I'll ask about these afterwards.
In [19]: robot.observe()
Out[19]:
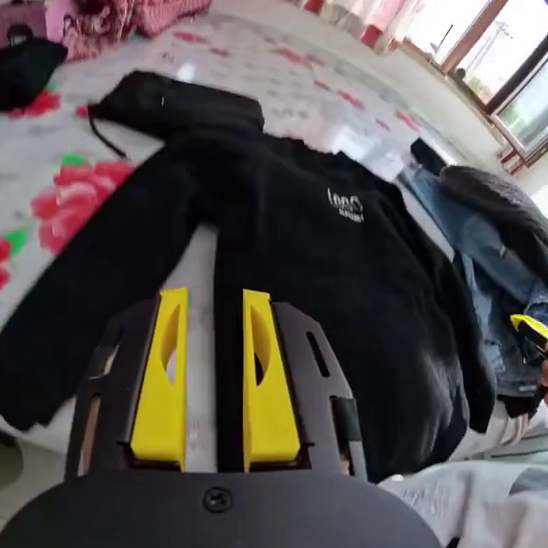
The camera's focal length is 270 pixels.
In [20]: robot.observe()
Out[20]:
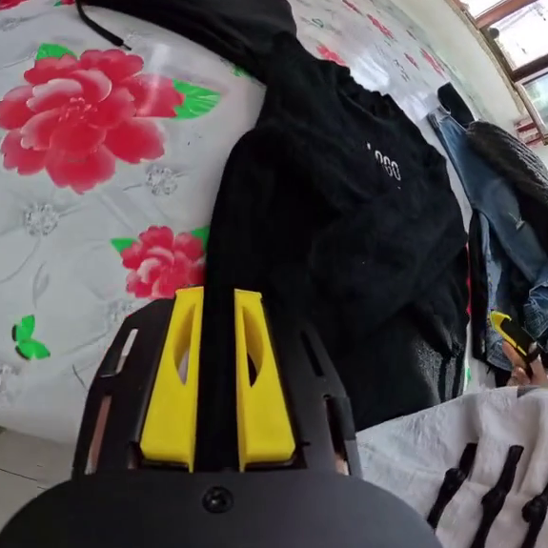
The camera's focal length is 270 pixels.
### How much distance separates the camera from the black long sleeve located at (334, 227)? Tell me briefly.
296 mm from the camera.

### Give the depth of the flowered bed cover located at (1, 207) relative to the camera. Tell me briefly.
Roughly 142 mm.

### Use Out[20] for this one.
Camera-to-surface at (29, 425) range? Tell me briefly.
Roughly 128 mm.

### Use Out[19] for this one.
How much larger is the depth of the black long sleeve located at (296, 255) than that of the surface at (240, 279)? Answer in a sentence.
It's 52 mm deeper.

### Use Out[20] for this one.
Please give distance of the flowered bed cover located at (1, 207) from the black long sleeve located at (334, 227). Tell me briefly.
Roughly 330 mm.

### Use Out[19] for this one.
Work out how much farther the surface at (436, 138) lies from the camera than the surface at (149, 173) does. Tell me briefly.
Looks like 1236 mm.

